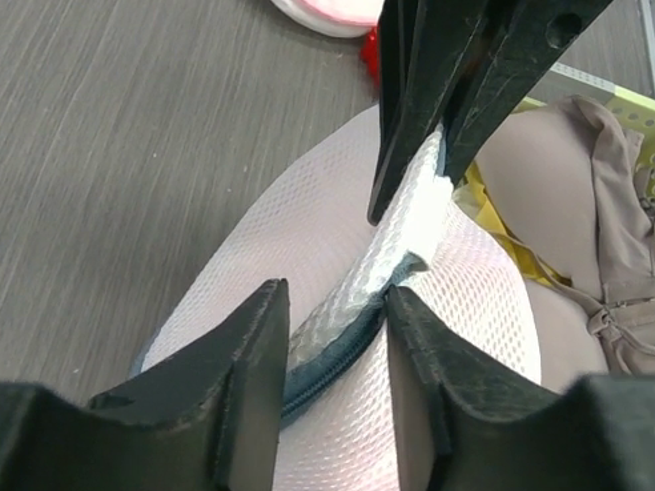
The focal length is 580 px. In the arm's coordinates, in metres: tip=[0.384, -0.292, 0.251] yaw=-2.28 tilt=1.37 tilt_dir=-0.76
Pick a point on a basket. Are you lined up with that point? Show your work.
Basket: pixel (645, 115)
Spot straight below the gripper: (335, 293)
Offset right in the image ≈ 0.279 m
Offset up in the image ≈ 0.230 m
Image right, in the arm's axes = (cos(yaw), sin(yaw)) = (cos(-2.28), sin(-2.28)) = (-0.651, -0.759)
Image up, in the arm's axes = (-sin(yaw), cos(yaw)) = (0.759, -0.651)
Move = offset right × image right + offset up × image up = 0.279 × (-0.651, -0.759) + 0.230 × (0.759, -0.651) = (-0.007, -0.361) m
Goal = tip + move = (0.384, -0.292) + (-0.007, -0.361) = (0.377, -0.653) m
Distance to move = √((-0.007)² + (-0.361)²) = 0.361 m
Lined up (within 0.02 m)? 0.361 ≥ 0.02, so no
